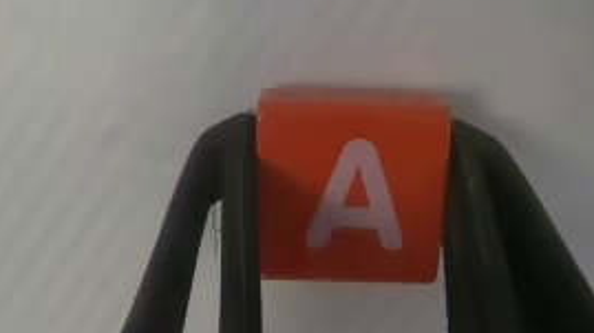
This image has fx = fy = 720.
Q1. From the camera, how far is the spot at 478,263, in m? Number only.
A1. 0.092

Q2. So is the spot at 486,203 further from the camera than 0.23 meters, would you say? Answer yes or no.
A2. no

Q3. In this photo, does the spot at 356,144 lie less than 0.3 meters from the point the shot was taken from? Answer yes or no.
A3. yes

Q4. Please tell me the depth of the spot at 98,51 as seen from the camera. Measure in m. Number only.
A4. 0.126

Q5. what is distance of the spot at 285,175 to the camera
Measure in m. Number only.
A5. 0.113

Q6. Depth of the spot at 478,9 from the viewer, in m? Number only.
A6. 0.125

